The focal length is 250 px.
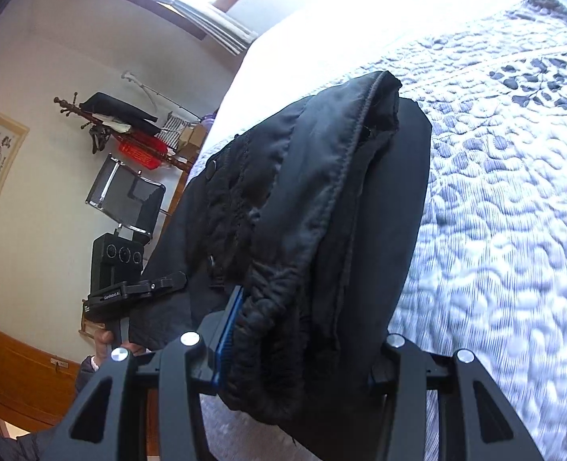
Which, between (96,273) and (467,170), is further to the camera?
(96,273)

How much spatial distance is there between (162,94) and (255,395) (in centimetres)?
286.4

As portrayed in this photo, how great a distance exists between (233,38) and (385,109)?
1.97 m

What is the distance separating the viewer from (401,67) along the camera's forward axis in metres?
0.31

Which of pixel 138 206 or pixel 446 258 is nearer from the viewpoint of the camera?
pixel 446 258

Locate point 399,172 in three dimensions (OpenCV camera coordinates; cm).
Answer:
(5.1, -2.6, 9.8)

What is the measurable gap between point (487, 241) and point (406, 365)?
6.40 inches

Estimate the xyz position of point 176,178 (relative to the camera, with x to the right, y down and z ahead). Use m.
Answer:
(-1.094, -0.528, 2.307)

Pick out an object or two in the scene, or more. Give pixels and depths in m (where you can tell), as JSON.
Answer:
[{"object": "chair", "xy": [128, 195], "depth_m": 1.598}, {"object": "coat rack", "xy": [70, 107]}]

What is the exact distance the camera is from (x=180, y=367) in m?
0.06

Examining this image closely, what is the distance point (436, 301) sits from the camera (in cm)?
17.1

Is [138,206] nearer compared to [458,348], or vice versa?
[458,348]

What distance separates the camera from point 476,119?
0.626 ft

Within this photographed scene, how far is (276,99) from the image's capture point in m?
0.63

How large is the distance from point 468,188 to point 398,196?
0.15m

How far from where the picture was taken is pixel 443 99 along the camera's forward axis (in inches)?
9.28

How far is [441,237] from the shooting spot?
0.19 meters

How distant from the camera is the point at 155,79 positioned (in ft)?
6.29
